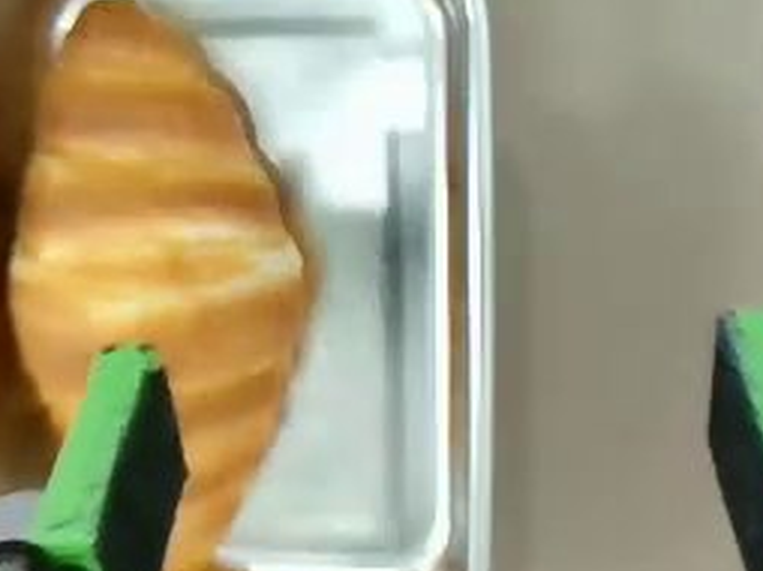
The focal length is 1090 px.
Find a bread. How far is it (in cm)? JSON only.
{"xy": [154, 229], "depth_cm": 22.9}
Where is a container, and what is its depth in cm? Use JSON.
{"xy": [334, 4], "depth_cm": 25.9}
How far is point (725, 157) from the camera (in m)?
0.262
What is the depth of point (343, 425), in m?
0.263
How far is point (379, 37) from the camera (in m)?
0.260
